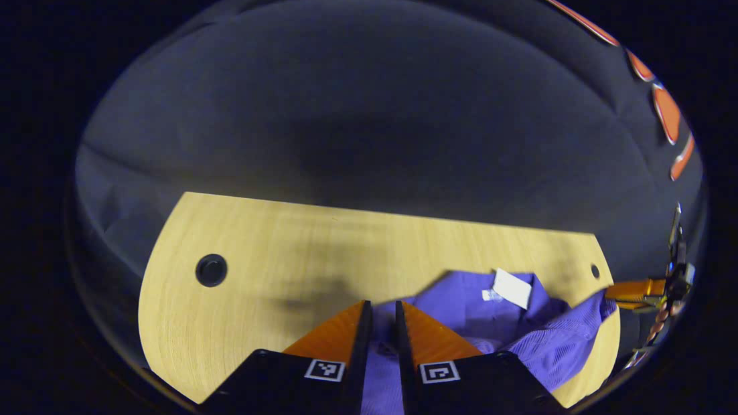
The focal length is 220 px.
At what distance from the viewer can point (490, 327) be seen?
0.772ft

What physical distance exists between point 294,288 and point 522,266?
15.69 inches

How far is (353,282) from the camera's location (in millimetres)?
268

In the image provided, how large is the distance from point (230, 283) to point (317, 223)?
17.0cm

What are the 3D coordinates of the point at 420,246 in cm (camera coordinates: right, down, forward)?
(8.1, 6.9, 32.3)

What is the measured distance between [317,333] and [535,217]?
1.522 feet

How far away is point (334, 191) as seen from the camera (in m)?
0.325

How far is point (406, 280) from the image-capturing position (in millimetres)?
278

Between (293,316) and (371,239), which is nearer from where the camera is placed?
(293,316)

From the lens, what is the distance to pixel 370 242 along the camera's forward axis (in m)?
0.316

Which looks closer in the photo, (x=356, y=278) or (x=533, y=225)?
(x=356, y=278)

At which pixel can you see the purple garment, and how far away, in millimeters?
[465, 300], 272 millimeters

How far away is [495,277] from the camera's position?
0.293 metres

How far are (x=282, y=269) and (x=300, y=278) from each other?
30 mm

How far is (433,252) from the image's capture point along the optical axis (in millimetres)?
318

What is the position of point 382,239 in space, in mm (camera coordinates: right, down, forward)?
(21, 56, 322)

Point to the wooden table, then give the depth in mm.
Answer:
(259, 293), 234 mm

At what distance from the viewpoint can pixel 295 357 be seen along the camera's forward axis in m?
0.066

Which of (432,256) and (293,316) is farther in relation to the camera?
(432,256)
